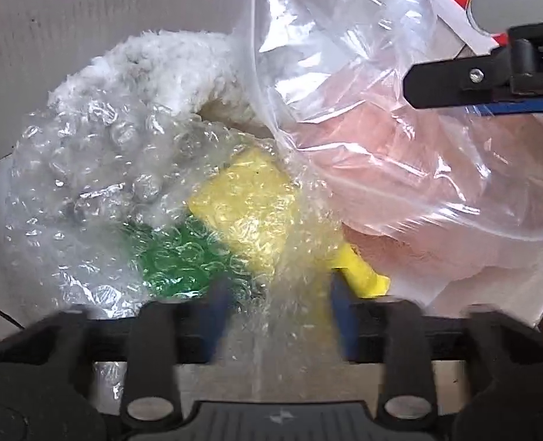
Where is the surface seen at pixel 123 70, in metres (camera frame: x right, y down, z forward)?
(-0.059, -0.058, 0.159)

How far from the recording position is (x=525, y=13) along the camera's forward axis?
138.1 centimetres

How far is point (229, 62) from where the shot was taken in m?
0.18

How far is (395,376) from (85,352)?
0.06 m

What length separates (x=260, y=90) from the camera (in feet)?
0.60

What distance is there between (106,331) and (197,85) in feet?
0.37

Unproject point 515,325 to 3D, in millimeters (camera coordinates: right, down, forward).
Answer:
(53, 24, 84)

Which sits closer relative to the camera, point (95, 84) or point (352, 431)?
point (352, 431)

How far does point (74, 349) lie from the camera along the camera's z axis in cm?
7.6

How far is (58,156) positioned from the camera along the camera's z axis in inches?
5.82

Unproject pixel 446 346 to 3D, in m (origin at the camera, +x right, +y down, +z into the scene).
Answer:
(0.038, 0.028, 0.088)

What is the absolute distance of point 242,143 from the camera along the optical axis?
19.1cm

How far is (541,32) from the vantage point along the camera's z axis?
0.10 metres

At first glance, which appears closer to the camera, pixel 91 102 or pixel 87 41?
pixel 91 102

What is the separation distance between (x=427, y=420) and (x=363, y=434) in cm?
1.0

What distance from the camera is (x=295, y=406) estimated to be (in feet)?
0.21

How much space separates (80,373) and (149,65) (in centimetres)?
13.2

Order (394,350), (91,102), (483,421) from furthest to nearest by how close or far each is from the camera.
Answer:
(91,102) > (394,350) > (483,421)

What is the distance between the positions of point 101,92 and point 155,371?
11.6 centimetres

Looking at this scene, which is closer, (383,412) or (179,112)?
(383,412)

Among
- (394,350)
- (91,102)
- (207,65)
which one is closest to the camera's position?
(394,350)

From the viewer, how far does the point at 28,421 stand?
5.4 centimetres

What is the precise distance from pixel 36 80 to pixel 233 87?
0.10m
